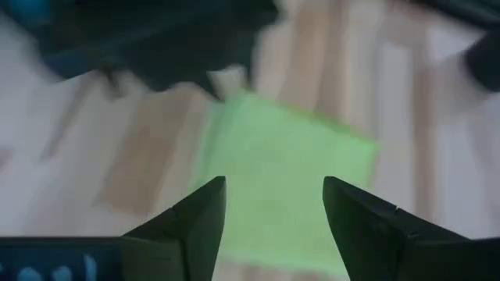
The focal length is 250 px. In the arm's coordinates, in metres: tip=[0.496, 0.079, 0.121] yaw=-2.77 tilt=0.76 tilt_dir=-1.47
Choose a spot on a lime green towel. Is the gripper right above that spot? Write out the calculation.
Lime green towel: at (275, 147)
Spot straight below the gripper: (227, 213)
Offset right in the picture ≈ 0.046 m
Offset up in the picture ≈ 0.067 m
Picture right, in the arm's axes = (cos(yaw), sin(yaw)) = (cos(-2.77), sin(-2.77)) = (-0.932, -0.363)
Picture up, in the arm's axes = (-sin(yaw), cos(yaw)) = (0.363, -0.932)
Move = offset right · picture right + offset up · picture up = 0.046 · (-0.932, -0.363) + 0.067 · (0.363, -0.932) = (-0.019, -0.079) m
Target = tip + move = (0.496, 0.079) + (-0.019, -0.079) = (0.477, 0.000) m
Distance to move = √((-0.019)² + (-0.079)²) = 0.081 m
Lined up (within 0.02 m)? 0.081 ≥ 0.02, so no
